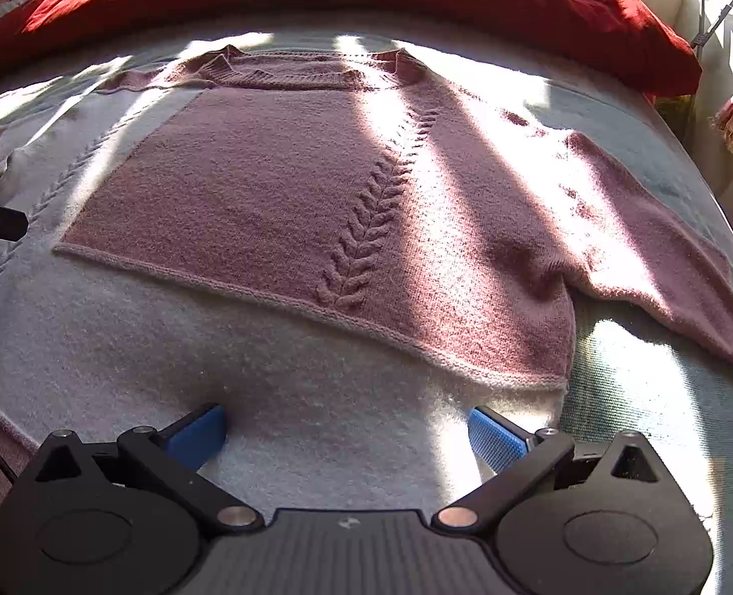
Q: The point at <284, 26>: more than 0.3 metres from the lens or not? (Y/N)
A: Y.
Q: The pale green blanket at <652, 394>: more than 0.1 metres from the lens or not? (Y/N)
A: Y.
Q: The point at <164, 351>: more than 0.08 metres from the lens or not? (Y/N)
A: Y.
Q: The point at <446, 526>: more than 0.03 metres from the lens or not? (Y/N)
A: Y.
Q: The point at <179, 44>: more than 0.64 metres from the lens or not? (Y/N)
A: N.
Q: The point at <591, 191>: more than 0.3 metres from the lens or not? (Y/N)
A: N.
